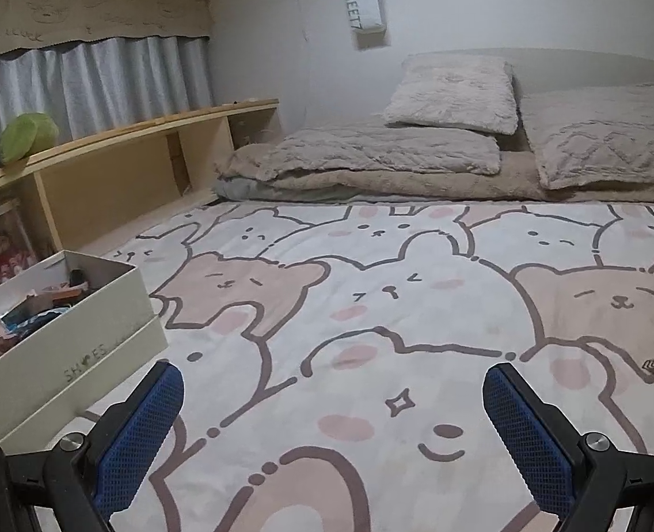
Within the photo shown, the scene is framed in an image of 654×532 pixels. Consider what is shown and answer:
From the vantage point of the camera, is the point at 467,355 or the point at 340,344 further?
the point at 340,344

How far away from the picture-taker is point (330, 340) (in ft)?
1.322

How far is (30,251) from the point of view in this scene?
0.622m

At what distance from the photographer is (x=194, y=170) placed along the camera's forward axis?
1.249m

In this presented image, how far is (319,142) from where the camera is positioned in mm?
948

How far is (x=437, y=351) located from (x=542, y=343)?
114mm

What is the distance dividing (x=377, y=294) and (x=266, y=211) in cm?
51.6

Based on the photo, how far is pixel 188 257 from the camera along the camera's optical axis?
2.349 ft

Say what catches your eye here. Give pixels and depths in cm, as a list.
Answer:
- bed (390, 328): 40.1 cm
- box (44, 357): 27.4 cm

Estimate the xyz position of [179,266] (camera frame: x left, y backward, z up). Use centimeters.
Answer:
(29.8, -67.5, -0.2)

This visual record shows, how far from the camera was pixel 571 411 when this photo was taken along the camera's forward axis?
22.6 cm

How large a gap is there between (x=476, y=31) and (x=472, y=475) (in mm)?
1261

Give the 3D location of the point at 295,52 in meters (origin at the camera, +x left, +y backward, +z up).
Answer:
(0.132, -1.236, 0.853)

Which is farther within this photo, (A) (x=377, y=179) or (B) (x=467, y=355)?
(A) (x=377, y=179)

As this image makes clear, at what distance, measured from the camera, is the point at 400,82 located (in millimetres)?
979

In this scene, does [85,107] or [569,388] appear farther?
[85,107]

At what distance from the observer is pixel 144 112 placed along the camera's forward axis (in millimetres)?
1123

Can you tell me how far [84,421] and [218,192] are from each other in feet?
2.944
